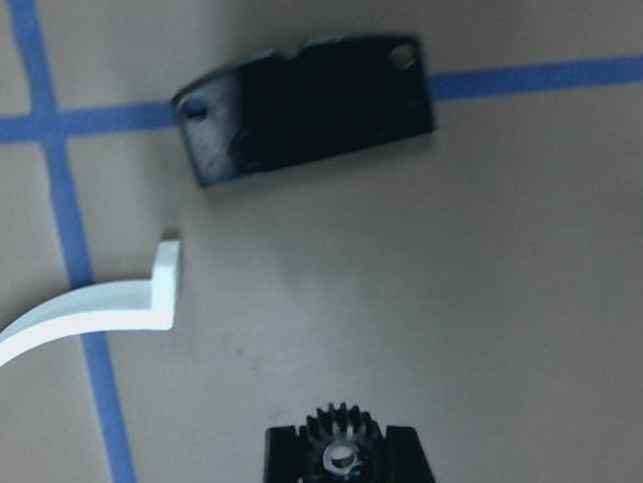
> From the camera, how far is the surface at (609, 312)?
About 26.9 cm
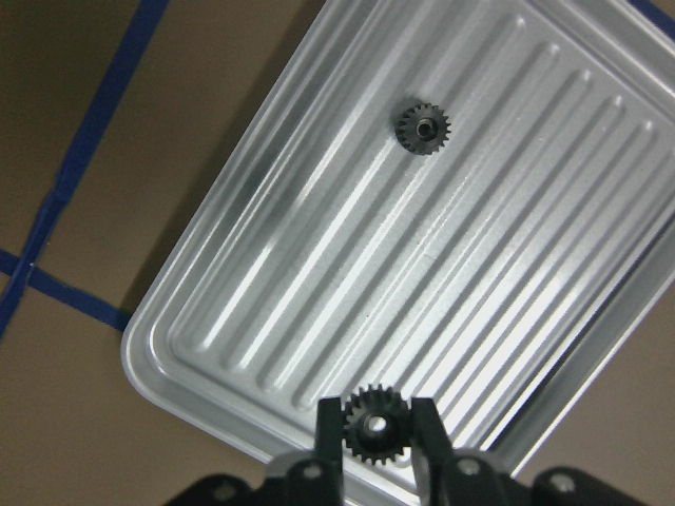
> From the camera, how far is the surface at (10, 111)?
About 20.6 cm
